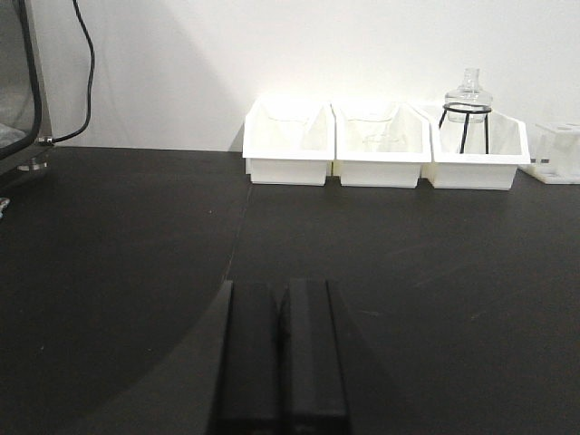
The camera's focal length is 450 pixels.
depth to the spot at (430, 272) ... 51.9 centimetres
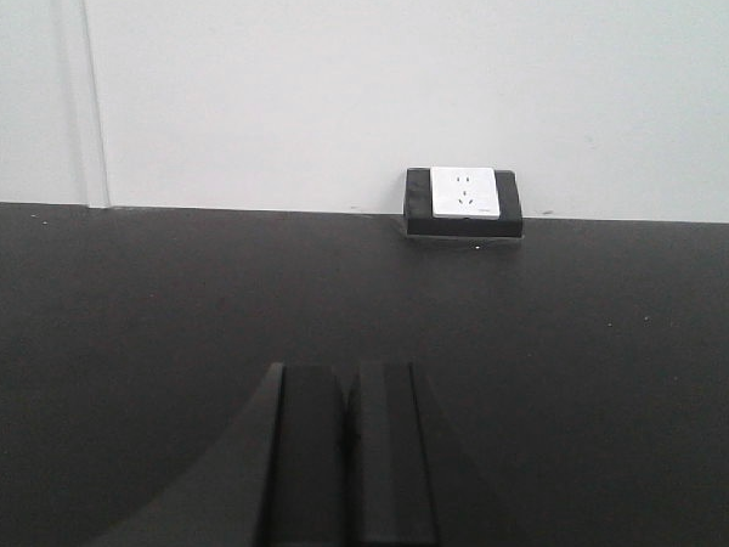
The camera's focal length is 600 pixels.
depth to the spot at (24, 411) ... 40.9 centimetres
